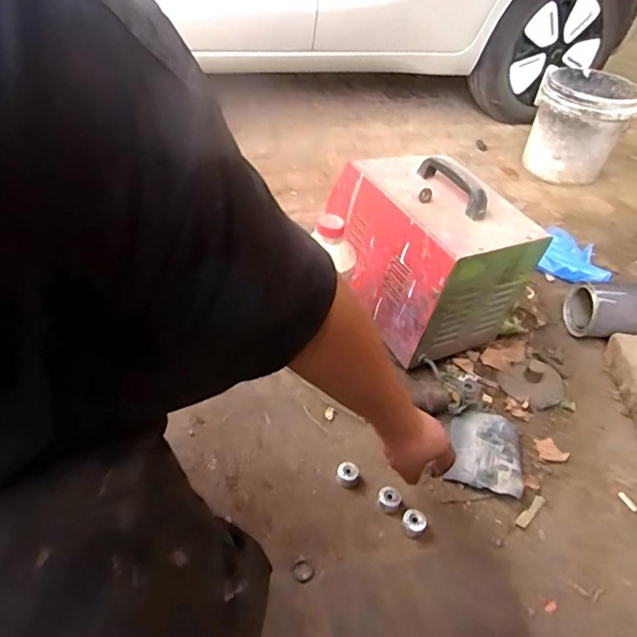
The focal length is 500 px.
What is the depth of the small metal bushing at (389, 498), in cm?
68.2
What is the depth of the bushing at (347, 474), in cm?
70.8
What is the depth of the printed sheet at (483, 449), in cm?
76.2
